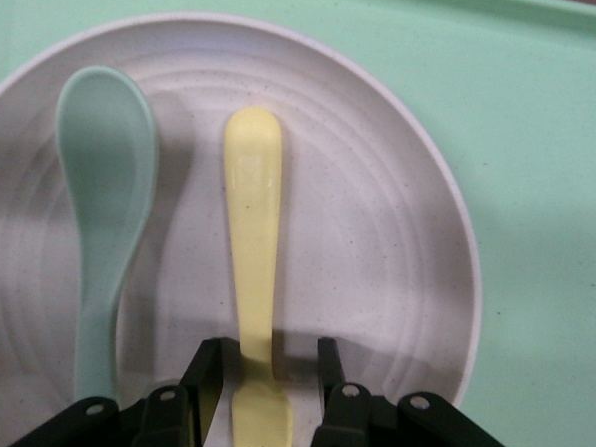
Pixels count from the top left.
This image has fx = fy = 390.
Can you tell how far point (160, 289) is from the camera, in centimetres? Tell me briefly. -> Roughly 16.1 cm from the viewpoint.
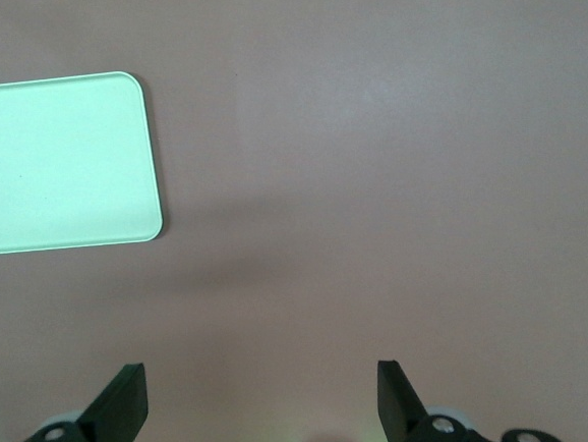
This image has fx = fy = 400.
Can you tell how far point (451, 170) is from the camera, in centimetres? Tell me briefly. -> Roughly 61.7 cm from the viewpoint.
